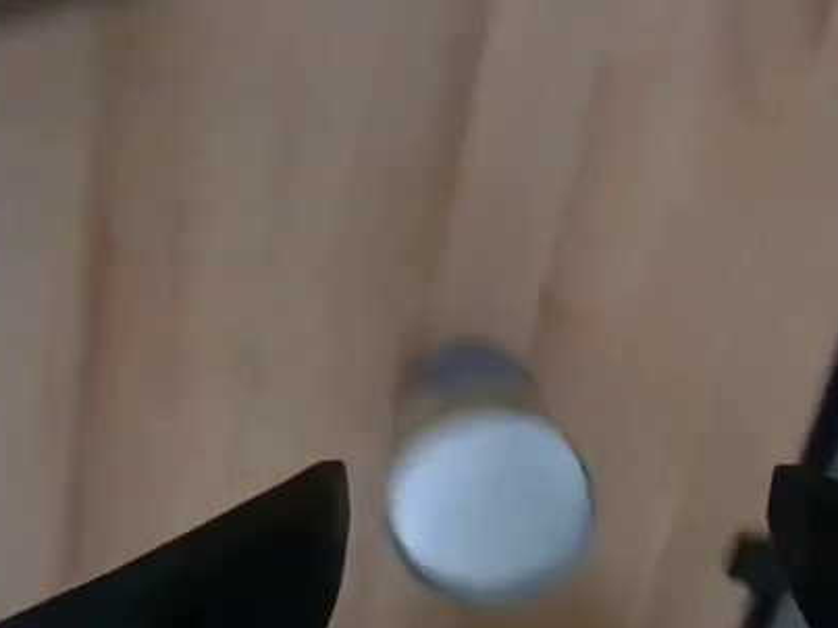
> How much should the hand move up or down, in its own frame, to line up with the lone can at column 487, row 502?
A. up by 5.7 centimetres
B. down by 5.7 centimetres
B.
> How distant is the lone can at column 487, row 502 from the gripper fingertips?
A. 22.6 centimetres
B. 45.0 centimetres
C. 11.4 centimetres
C.
